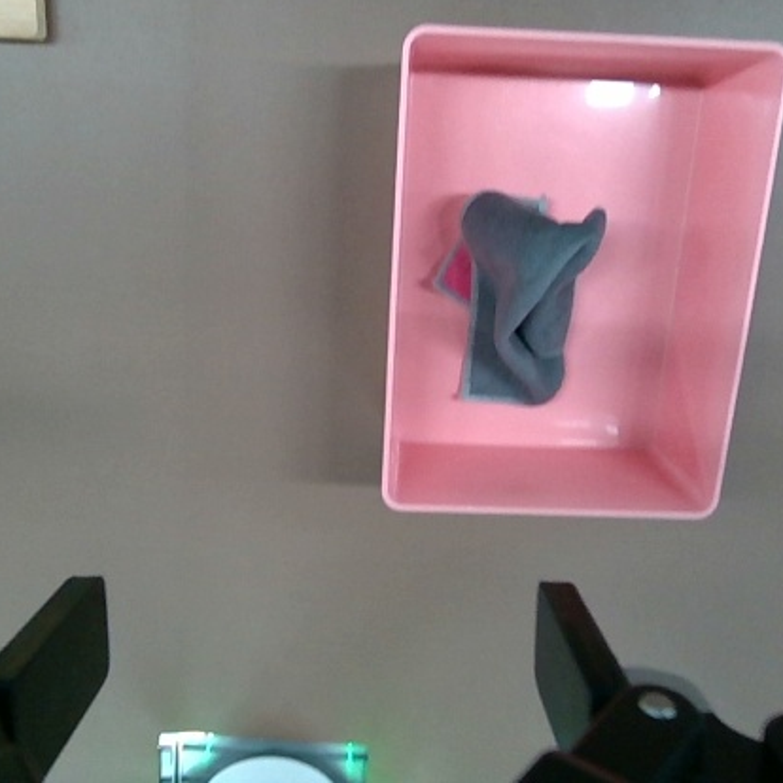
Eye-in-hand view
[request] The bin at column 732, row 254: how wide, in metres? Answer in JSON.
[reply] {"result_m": 0.258}
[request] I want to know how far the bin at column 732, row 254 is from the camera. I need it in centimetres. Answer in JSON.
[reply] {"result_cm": 50.8}
